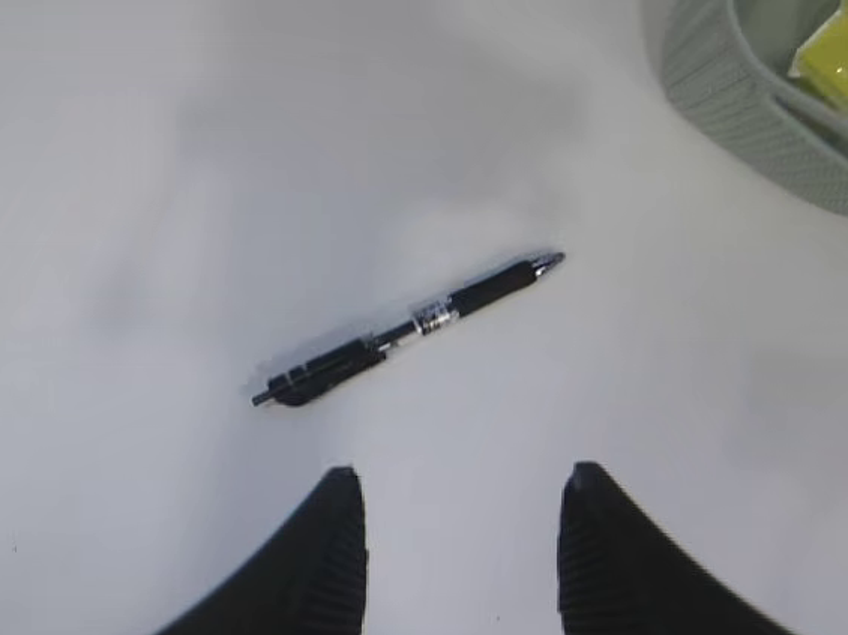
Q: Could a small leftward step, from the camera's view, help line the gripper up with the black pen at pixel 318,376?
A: Yes
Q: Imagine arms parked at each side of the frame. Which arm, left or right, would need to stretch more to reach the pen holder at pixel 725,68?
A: Left
